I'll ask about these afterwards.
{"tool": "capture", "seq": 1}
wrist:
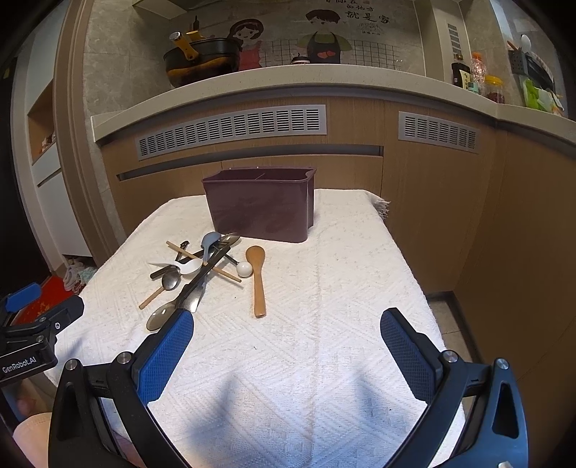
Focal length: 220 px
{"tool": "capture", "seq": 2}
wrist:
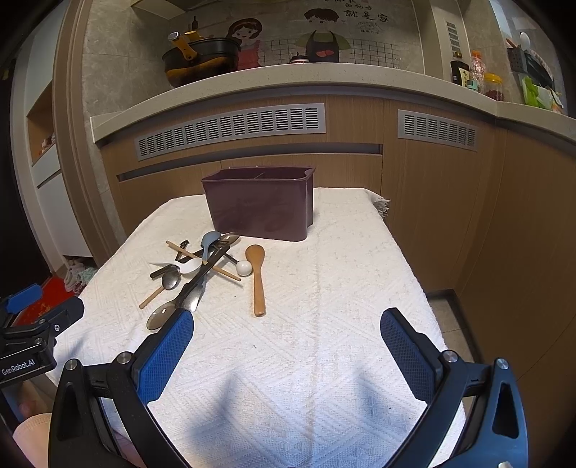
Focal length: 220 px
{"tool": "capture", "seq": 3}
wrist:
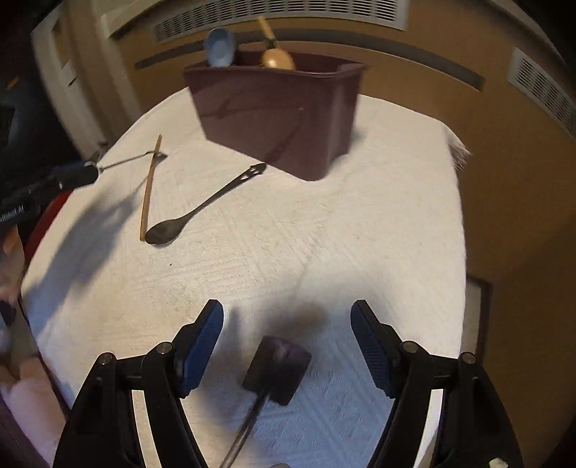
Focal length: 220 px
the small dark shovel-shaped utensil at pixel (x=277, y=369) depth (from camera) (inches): 4.3
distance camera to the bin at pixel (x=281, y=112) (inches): 6.0
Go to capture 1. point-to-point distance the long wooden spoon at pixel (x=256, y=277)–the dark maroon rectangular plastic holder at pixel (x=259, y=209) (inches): 4.5
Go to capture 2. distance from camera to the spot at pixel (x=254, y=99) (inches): 18.4
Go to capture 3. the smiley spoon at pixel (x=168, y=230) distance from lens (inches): 7.1
